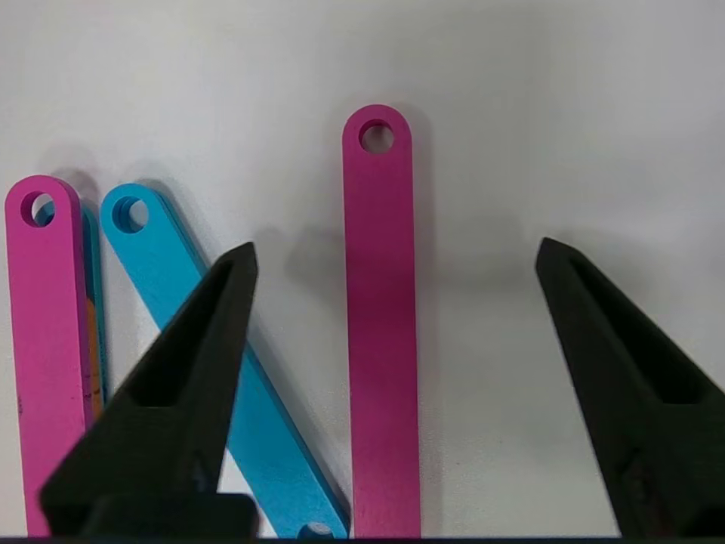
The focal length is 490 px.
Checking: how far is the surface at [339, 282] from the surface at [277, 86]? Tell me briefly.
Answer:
Roughly 5.7 centimetres in a straight line.
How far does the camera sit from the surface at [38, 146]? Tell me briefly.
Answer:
Roughly 14.2 centimetres.
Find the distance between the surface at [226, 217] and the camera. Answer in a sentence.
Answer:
That's 13.8 centimetres.
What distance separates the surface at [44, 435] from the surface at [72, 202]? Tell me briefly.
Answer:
Approximately 6.4 centimetres.
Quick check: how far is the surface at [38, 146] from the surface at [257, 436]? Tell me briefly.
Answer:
Around 10.5 centimetres.
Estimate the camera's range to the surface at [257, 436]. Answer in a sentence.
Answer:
That's 13.2 centimetres.
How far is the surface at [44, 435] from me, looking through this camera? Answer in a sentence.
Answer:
Its depth is about 13.1 centimetres.
